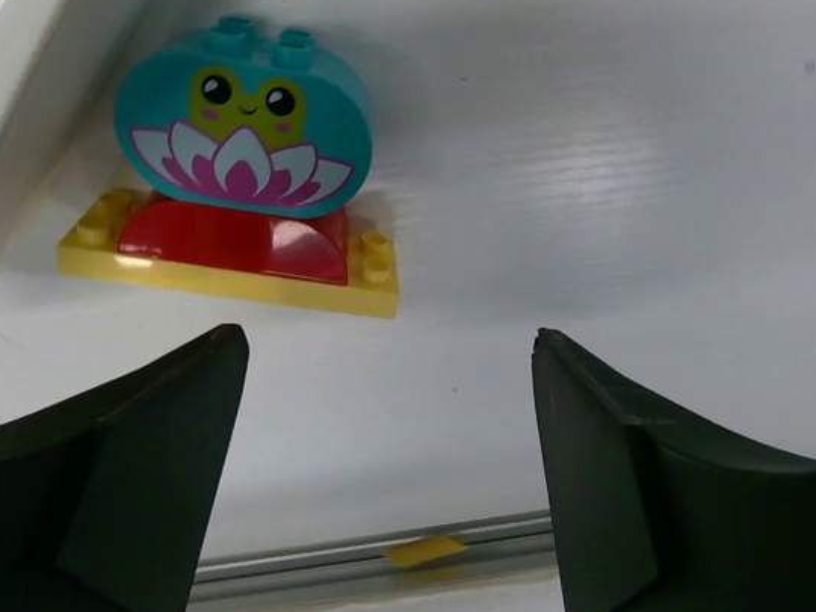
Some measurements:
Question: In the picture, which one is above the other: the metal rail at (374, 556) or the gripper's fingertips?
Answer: the gripper's fingertips

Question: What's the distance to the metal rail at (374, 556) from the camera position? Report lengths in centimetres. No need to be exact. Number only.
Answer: 29

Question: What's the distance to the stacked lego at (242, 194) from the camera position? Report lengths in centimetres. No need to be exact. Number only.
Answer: 15

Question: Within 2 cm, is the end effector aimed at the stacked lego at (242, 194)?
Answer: no

